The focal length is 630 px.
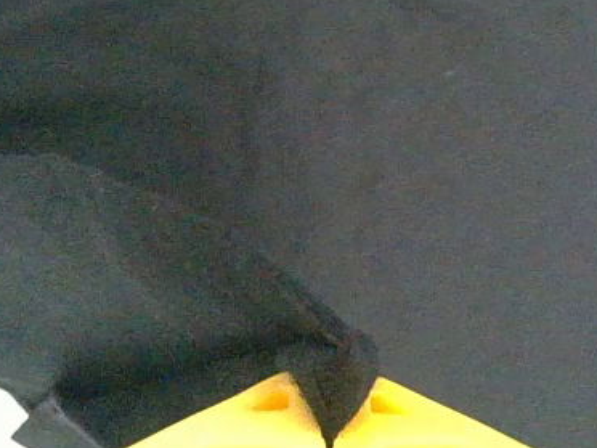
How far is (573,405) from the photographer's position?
1.131ft

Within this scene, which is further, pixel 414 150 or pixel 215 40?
pixel 414 150

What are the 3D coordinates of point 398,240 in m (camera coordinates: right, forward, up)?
(0.046, 0.291, -0.007)

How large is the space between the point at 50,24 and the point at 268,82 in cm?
8.6

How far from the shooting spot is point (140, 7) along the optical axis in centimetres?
23.7

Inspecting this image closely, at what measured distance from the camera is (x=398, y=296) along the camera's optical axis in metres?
0.29

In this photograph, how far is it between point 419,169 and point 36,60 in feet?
0.55

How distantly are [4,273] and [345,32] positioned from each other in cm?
16.4

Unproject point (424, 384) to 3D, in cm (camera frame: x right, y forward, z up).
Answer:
(6.1, 30.7, -7.7)

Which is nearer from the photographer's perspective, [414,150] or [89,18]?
[89,18]

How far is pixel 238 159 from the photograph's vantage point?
10.19 inches

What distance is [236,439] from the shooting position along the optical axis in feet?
0.24

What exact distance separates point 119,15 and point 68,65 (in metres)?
0.03

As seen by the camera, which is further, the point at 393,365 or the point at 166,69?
the point at 393,365

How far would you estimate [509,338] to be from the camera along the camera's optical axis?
0.32m

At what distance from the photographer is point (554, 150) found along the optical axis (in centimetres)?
31.9

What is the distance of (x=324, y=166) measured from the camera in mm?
273

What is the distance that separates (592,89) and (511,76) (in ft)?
0.18

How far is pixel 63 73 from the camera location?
230 mm

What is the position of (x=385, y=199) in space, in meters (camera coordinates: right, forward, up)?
(0.040, 0.286, 0.011)

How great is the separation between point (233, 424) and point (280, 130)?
0.20 m
